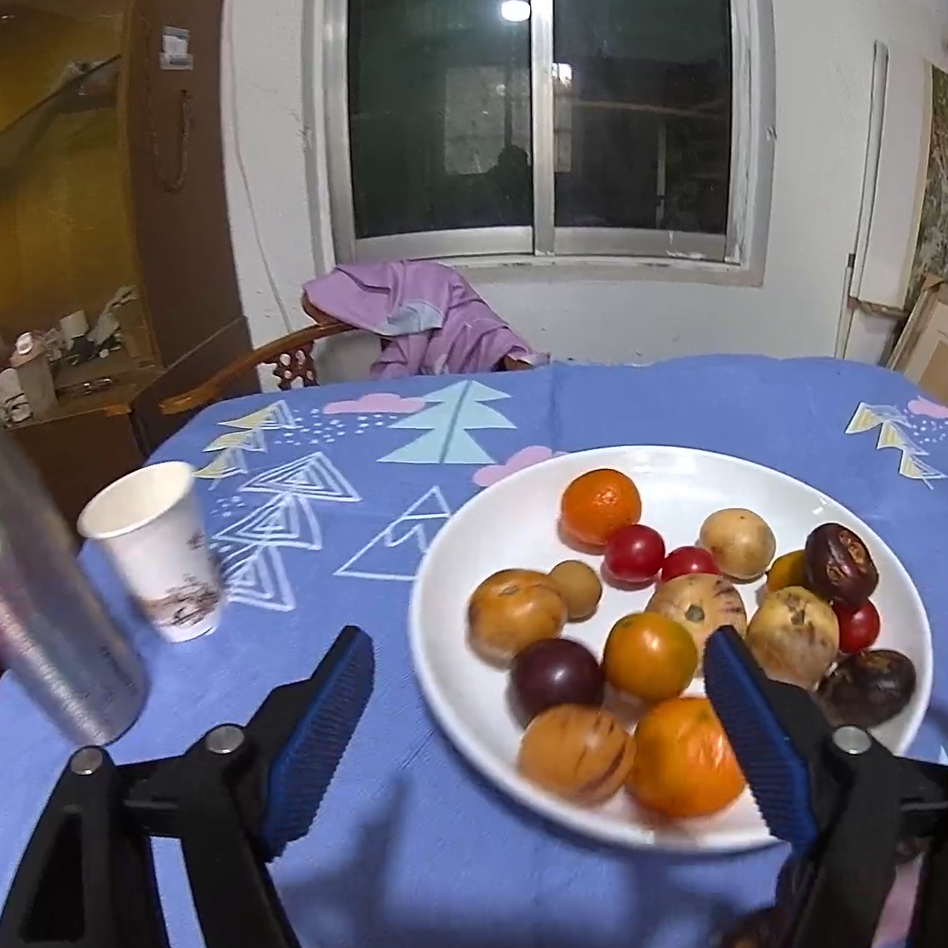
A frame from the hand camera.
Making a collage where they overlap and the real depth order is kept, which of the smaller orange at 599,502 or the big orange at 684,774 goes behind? the smaller orange
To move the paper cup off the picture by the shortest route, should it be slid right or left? left
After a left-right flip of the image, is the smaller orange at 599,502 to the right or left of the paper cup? left
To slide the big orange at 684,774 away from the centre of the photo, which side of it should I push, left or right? left
